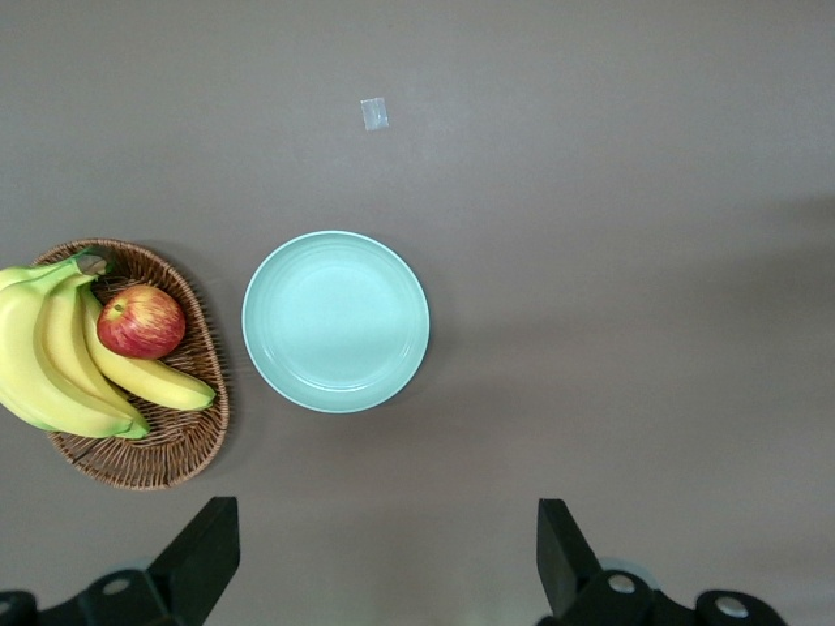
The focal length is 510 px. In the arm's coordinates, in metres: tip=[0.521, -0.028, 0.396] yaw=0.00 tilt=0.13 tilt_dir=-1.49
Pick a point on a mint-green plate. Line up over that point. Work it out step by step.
Mint-green plate: at (334, 320)
Spot straight below the gripper: (408, 298)
Gap right in the image: about -0.081 m
Gap up in the image: about -0.023 m
Image right, in the arm's axes = (cos(yaw), sin(yaw)) = (cos(0.00), sin(0.00)) = (1.000, 0.000)
Image up, in the arm's axes = (-sin(yaw), cos(yaw)) = (0.000, 1.000)
Move = gap right * image right + gap up * image up = -0.081 * (1.000, 0.000) + (-0.023) * (0.000, 1.000) = (-0.081, -0.023) m
Goal = tip + move = (0.521, -0.028) + (-0.081, -0.023) = (0.440, -0.051) m
Length of the move = sqrt((-0.081)^2 + (-0.023)^2) = 0.084 m
Lined up to begin with (within 0.02 m)? 0.084 >= 0.02, so no
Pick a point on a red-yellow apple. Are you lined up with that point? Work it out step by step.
Red-yellow apple: at (140, 325)
Spot straight below the gripper: (408, 298)
Gap right in the image: about -0.255 m
Gap up in the image: about -0.009 m
Image right, in the arm's axes = (cos(yaw), sin(yaw)) = (cos(0.00), sin(0.00)) = (1.000, 0.000)
Image up, in the arm's axes = (-sin(yaw), cos(yaw)) = (0.000, 1.000)
Move = gap right * image right + gap up * image up = -0.255 * (1.000, 0.000) + (-0.009) * (0.000, 1.000) = (-0.255, -0.009) m
Goal = tip + move = (0.521, -0.028) + (-0.255, -0.009) = (0.266, -0.037) m
Length of the move = sqrt((-0.255)^2 + (-0.009)^2) = 0.255 m
Lined up (within 0.02 m)? 0.255 >= 0.02, so no
